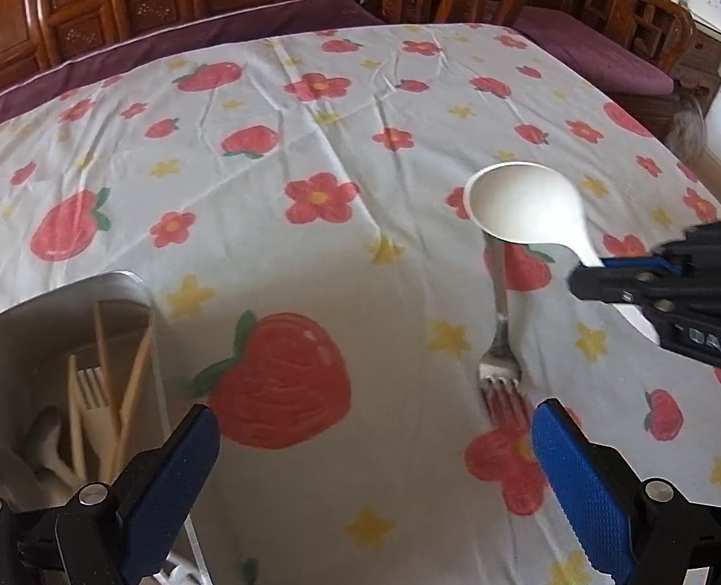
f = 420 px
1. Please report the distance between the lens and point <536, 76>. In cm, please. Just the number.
45.5
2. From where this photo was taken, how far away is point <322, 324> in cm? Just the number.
23.4
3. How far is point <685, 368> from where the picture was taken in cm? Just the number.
21.9
